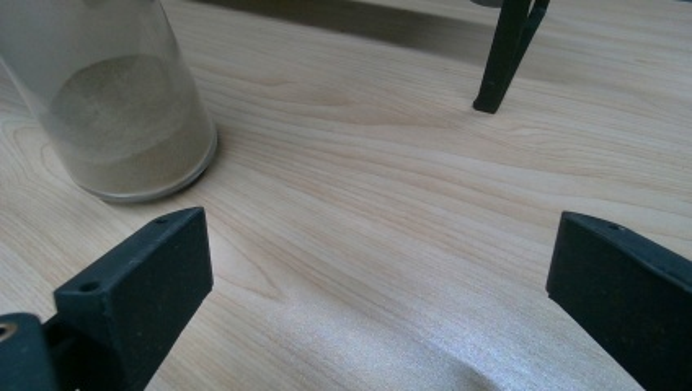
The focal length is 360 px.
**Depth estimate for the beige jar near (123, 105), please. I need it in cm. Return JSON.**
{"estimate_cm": 11.0}

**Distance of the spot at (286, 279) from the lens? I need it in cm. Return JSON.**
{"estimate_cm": 11.2}

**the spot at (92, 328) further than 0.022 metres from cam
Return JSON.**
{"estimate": true}

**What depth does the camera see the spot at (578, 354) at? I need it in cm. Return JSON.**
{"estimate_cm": 9.5}

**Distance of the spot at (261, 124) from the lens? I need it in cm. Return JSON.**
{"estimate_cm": 17.1}

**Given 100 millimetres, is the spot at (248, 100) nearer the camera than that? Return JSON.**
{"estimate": false}

